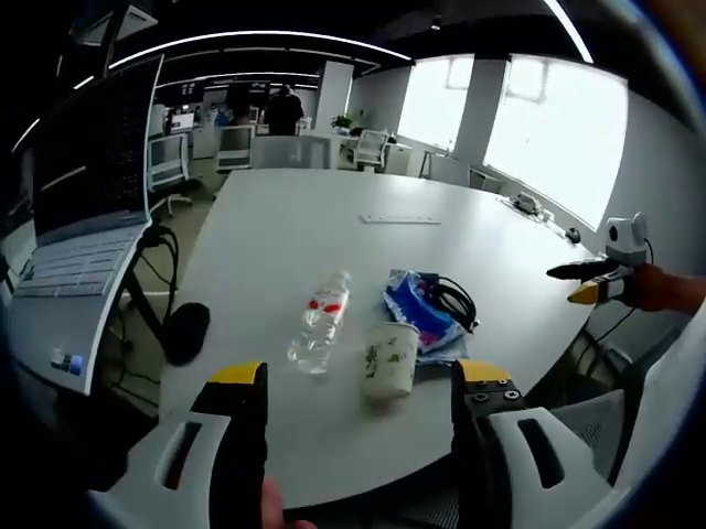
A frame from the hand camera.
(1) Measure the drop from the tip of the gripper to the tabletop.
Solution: The drop is 0.160 metres.
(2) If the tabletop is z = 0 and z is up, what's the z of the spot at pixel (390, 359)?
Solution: It's 0.055 metres up.
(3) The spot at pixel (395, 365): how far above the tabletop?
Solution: It's 0.055 metres up.
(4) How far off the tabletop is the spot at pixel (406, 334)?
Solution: Its height is 0.065 metres.
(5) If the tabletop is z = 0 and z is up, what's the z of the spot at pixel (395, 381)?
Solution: Its height is 0.050 metres.
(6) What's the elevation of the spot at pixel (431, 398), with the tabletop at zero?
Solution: It's 0.000 metres up.
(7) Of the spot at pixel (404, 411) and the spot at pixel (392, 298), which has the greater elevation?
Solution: The spot at pixel (392, 298) is higher.
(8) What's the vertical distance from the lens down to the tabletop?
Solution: The camera is at 0.271 metres.
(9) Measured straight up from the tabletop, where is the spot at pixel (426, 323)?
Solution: Its height is 0.029 metres.
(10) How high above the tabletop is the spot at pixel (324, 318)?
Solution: Its height is 0.053 metres.
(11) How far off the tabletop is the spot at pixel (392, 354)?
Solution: Its height is 0.058 metres.
